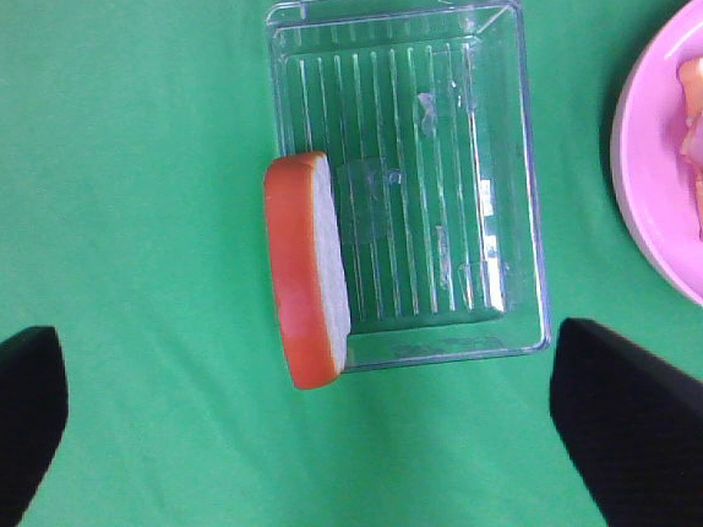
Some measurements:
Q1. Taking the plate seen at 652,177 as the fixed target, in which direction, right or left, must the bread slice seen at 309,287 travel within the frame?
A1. right

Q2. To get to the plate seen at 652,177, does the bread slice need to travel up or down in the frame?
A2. up

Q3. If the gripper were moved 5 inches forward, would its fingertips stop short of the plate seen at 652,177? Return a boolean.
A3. true

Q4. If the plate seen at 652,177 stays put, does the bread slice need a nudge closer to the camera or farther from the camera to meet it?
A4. farther

